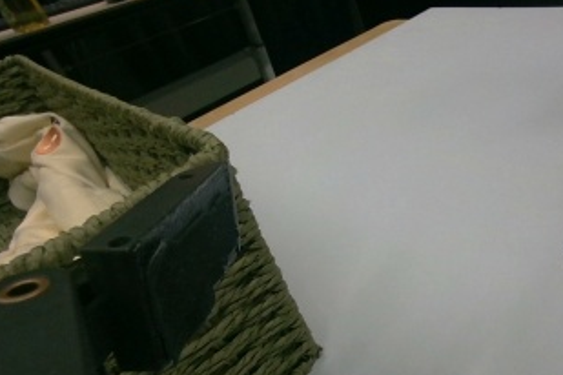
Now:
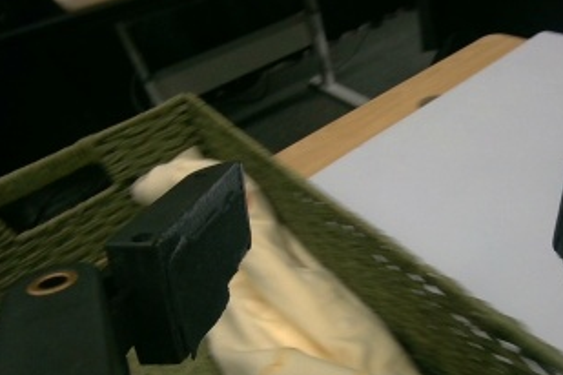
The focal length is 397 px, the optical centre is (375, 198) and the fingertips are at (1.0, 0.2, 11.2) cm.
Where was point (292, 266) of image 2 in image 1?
[87, 187]
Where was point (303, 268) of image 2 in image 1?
[101, 188]
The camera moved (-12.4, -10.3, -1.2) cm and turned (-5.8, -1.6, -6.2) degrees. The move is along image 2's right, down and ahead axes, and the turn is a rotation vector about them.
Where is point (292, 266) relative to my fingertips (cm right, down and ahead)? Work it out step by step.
In image 1: (87, 187)
Lens distortion: small
Corrected for the turn = (87, 187) rotated by (5.8, 1.6, 6.2) degrees = (105, 117)
Disparity in x = 105 - 292 = -187 px
Pixels from centre = 105 - 375 = -270 px
Depth = (focal length * move right - pixels from centre * move ahead) / disparity = (397 * (-12.4) - (-270) * (-1.2)) / (-187) = (-4922.8 - 324) / (-187) = -5246.8 / (-187) = 28.1 cm
Right of the camera = (x - centre x) * depth / focal length = (292 - 375) * 28.1 / 397 = -5.9 cm
Down from the camera = (y - centre y) * depth / focal length = (266 - 198) * 28.1 / 397 = 4.8 cm
Offset = (right, down, depth) - fingertips = (-5.9, 4.8, 28.1) - (1.0, 0.2, 11.2) = (-6.9, 4.6, 16.9) cm
Between the fingers? no
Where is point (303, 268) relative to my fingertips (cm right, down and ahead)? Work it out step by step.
In image 1: (101, 188)
Lens distortion: small
Corrected for the turn = (101, 188) rotated by (5.8, 1.6, 6.2) degrees = (119, 119)
Disparity in x = 119 - 303 = -184 px
Pixels from centre = 119 - 375 = -256 px
Depth = (focal length * move right - pixels from centre * move ahead) / disparity = (397 * (-12.4) - (-256) * (-1.2)) / (-184) = (-4922.8 - 307.2) / (-184) = -5230 / (-184) = 28.4 cm
Right of the camera = (x - centre x) * depth / focal length = (303 - 375) * 28.4 / 397 = -5.2 cm
Down from the camera = (y - centre y) * depth / focal length = (268 - 198) * 28.4 / 397 = 5.0 cm
Offset = (right, down, depth) - fingertips = (-5.2, 5.0, 28.4) - (1.0, 0.2, 11.2) = (-6.2, 4.8, 17.2) cm
Between the fingers? no
